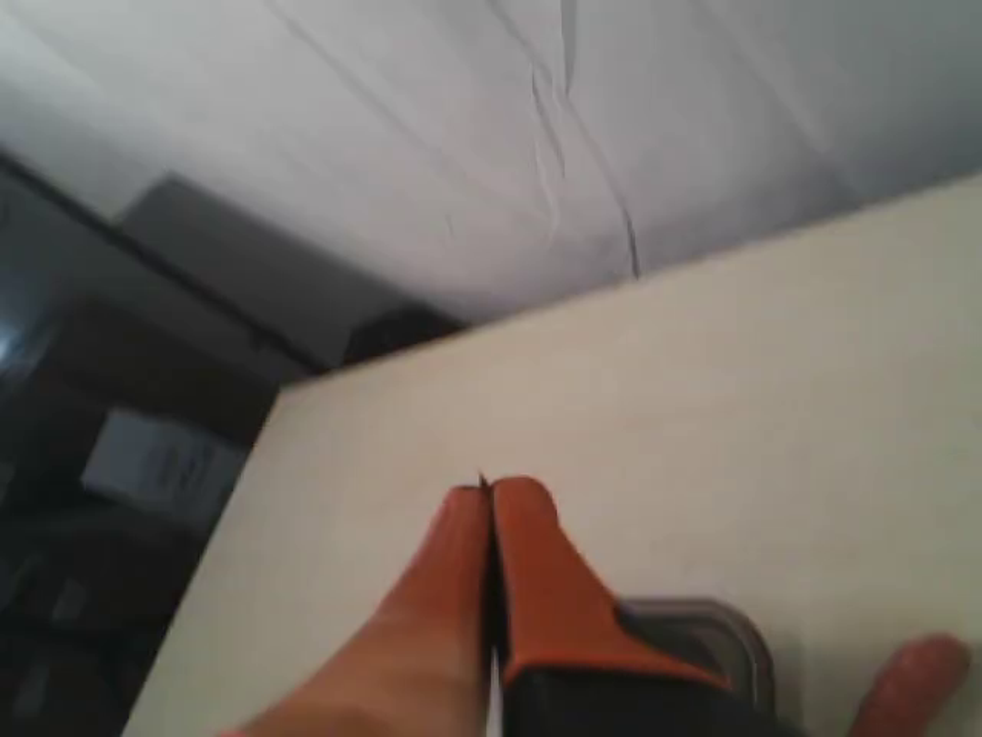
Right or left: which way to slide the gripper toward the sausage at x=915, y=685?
right
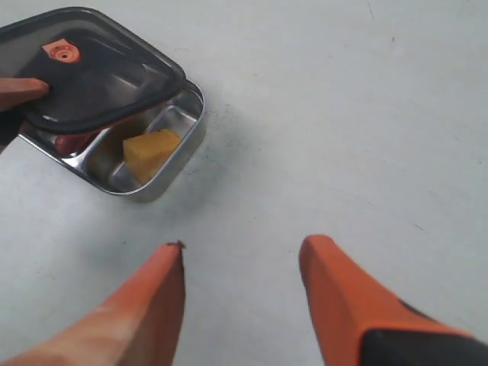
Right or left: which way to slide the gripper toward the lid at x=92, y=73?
left
